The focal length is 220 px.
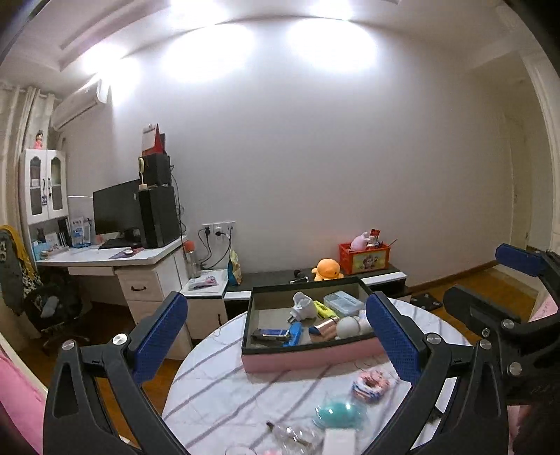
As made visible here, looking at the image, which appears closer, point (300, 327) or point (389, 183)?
point (300, 327)

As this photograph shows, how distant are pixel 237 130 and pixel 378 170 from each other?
1078mm

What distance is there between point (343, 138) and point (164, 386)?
2.016m

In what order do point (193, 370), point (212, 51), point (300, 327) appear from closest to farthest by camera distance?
point (193, 370) → point (300, 327) → point (212, 51)

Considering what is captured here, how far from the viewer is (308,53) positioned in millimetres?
1264

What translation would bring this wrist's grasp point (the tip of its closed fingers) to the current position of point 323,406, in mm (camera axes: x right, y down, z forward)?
(70, 217, 95)

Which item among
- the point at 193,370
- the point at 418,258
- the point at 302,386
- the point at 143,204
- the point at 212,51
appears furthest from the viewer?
the point at 418,258

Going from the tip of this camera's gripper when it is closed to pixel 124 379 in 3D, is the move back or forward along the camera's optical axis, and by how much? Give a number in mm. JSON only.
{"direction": "back", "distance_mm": 87}

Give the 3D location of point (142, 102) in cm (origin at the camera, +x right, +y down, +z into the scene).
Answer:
(-109.1, -105.7, 130.0)

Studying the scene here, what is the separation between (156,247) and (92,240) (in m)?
1.006

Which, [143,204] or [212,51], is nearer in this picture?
[143,204]

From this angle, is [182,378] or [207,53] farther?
[207,53]

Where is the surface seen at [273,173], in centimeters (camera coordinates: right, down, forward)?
(-1.3, -39.1, 144.1)

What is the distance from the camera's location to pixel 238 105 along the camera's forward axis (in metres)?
1.343

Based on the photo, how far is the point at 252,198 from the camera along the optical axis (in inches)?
57.83

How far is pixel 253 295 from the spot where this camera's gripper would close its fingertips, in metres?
0.412

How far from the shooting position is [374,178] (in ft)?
4.802

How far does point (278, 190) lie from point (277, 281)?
2.014 ft

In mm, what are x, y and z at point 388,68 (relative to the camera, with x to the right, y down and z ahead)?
(987, -1407, 1280)

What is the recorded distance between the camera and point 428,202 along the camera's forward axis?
1507mm

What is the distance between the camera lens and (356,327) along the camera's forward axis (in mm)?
323

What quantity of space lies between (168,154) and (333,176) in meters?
1.216

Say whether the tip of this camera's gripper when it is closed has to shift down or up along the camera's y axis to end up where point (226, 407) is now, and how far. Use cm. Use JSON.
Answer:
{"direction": "down", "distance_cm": 22.7}

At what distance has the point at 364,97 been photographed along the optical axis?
1.341m

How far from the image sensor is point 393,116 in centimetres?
137.0

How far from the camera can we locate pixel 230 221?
58.83 inches

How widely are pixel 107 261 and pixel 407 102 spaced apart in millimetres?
2492
